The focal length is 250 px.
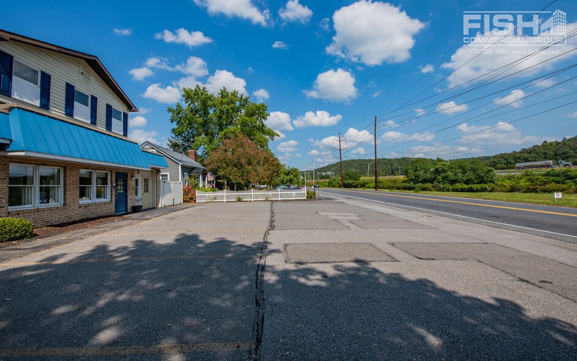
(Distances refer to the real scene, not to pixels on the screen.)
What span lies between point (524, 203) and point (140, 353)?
2545 centimetres

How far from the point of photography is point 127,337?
8.66ft

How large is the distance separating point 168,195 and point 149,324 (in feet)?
58.8

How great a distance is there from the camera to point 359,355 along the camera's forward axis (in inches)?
92.8

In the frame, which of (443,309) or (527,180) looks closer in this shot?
(443,309)

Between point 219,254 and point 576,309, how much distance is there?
5.76 metres

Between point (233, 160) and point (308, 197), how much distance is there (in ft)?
26.1

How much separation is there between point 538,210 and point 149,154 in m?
23.2

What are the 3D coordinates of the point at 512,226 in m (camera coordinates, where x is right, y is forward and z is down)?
(8.69, 9.79, 1.77)

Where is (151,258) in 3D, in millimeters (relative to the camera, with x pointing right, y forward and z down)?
(-2934, 5387, 1657)

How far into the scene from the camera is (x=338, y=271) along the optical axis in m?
4.59

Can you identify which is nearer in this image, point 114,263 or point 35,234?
point 114,263

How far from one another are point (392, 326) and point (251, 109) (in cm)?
4146

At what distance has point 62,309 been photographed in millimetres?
3207

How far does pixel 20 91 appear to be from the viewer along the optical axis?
9.07 m

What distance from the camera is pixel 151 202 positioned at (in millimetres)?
17656

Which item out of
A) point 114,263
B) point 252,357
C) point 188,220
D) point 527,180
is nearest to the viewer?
point 252,357

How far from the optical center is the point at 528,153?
6012cm

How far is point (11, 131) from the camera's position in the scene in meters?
7.23

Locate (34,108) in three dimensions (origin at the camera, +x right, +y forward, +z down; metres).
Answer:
(-8.81, 8.75, -2.48)

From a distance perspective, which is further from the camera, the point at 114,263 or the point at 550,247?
the point at 550,247

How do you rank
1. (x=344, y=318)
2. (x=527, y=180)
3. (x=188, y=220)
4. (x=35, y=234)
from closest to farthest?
(x=344, y=318)
(x=35, y=234)
(x=188, y=220)
(x=527, y=180)

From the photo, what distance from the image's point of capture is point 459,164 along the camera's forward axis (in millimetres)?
42375
